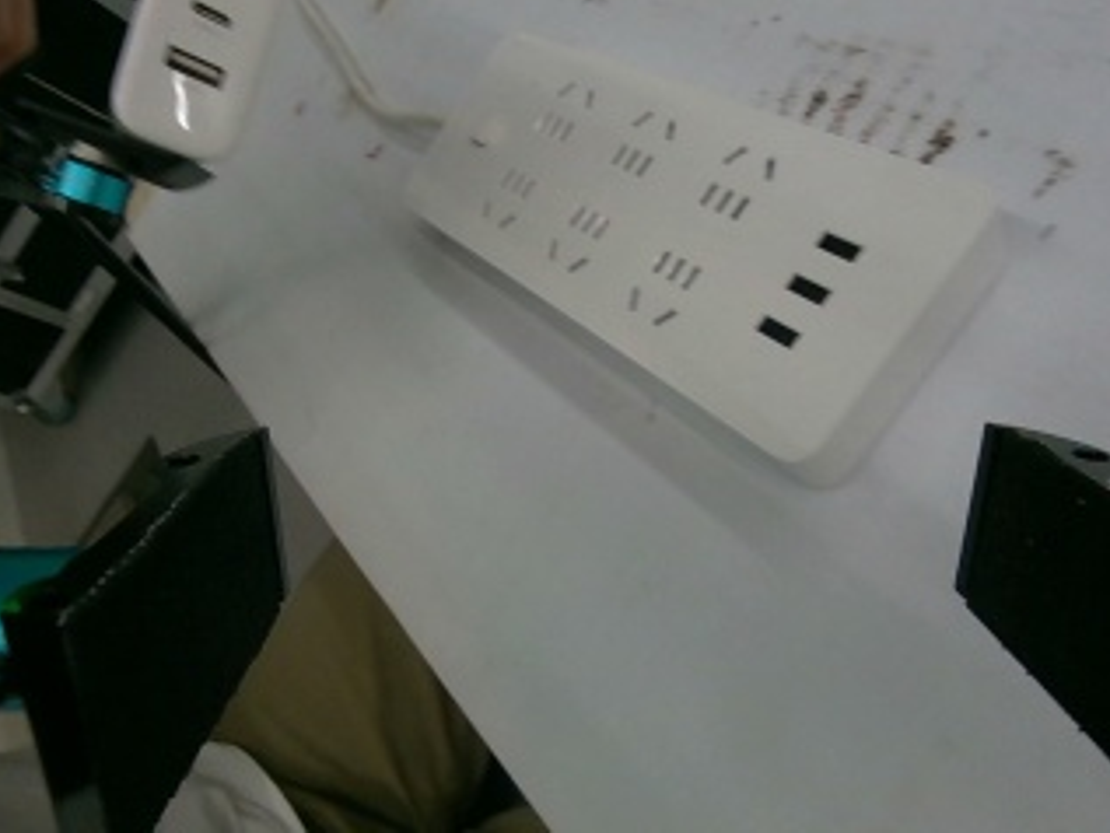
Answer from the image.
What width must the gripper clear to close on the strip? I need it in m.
0.084
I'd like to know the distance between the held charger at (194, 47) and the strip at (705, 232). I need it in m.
0.145
